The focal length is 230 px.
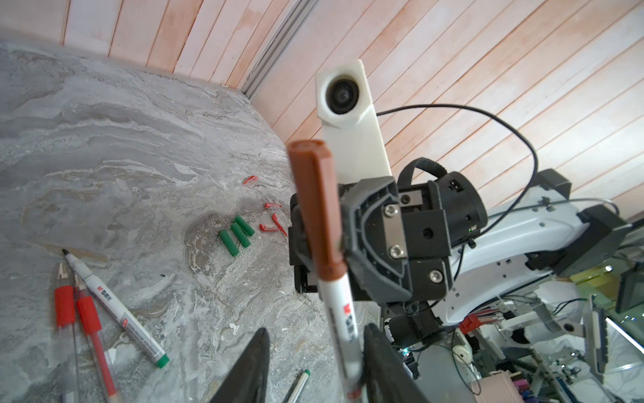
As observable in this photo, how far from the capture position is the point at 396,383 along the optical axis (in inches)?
2.50

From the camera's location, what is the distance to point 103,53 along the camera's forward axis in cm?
39.7

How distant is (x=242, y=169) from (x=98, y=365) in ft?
1.16

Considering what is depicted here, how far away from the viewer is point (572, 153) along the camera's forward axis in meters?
0.60

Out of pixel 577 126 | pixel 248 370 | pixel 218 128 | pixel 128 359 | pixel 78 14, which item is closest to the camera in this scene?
pixel 248 370

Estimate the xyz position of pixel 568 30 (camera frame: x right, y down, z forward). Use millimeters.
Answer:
(591, -387, 531)

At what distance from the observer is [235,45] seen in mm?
594

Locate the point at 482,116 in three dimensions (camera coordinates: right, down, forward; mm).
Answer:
(458, -233, 623)

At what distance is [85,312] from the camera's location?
7.47 inches

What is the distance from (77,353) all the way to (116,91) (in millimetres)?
346

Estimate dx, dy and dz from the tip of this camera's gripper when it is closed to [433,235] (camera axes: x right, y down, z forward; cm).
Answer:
(6.7, -3.5, 3.4)

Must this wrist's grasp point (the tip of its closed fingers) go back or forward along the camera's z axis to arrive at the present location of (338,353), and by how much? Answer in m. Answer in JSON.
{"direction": "back", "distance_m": 0.020}

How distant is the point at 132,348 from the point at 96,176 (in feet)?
0.61

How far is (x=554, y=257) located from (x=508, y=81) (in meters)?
0.50

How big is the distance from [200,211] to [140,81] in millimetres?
265

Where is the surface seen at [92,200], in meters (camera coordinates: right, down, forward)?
(-0.243, -0.006, 0.245)

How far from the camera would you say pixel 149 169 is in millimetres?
318

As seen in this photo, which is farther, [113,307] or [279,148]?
[279,148]

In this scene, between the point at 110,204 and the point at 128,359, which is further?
the point at 110,204

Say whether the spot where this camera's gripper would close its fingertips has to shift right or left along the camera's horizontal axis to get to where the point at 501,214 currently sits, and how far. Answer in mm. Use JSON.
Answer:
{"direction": "right", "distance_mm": 244}

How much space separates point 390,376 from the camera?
6.6cm

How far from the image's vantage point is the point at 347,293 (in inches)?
2.77

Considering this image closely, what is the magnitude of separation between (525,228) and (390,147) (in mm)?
471

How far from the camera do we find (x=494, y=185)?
668 millimetres

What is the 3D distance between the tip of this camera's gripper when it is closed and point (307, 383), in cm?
27.8

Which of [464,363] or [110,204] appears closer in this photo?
[110,204]

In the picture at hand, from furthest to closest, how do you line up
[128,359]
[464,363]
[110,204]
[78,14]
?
[464,363] > [78,14] > [110,204] > [128,359]
